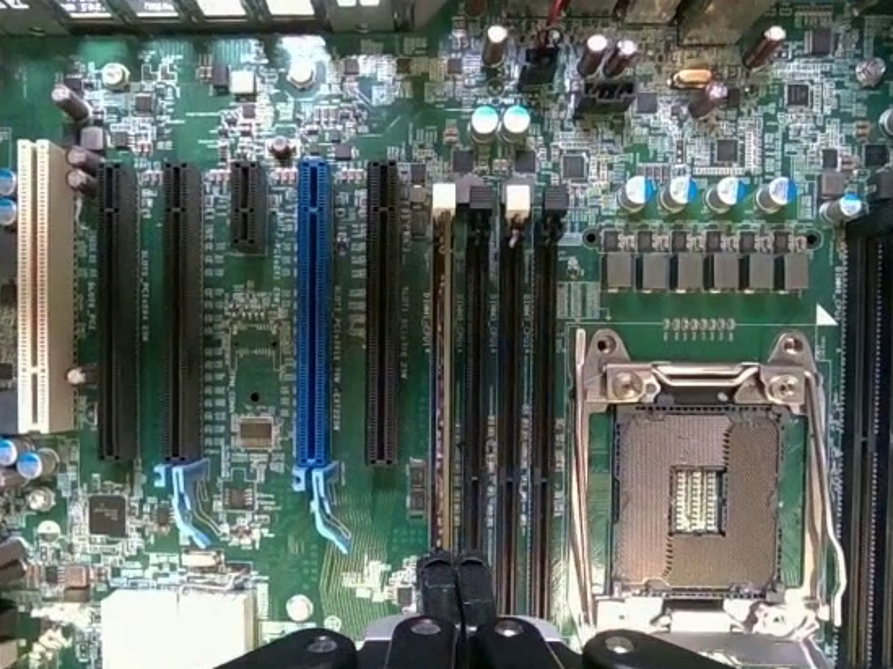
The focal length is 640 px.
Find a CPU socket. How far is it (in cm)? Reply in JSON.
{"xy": [692, 490], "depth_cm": 19.3}
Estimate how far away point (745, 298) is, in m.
0.19
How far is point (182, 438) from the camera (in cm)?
19.0
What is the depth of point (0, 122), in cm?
19.9
